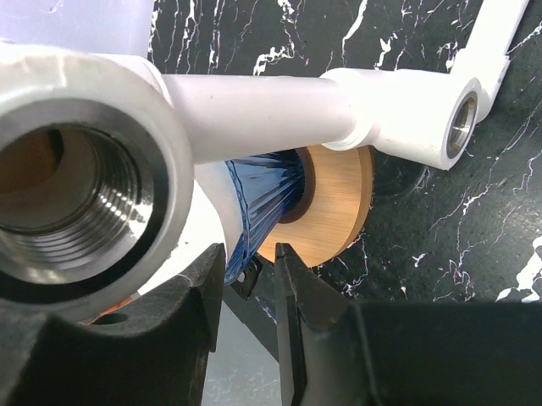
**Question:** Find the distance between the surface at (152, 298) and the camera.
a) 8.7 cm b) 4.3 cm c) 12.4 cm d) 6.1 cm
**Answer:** a

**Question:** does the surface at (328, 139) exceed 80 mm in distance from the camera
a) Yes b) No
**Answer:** a

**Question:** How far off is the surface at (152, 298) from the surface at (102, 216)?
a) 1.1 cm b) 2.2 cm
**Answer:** b

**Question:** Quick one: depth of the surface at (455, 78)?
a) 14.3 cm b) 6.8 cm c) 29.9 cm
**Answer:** a

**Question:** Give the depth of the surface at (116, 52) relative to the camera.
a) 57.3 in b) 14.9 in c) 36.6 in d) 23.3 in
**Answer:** d

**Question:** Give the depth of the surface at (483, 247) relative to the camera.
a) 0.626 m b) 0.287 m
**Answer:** b

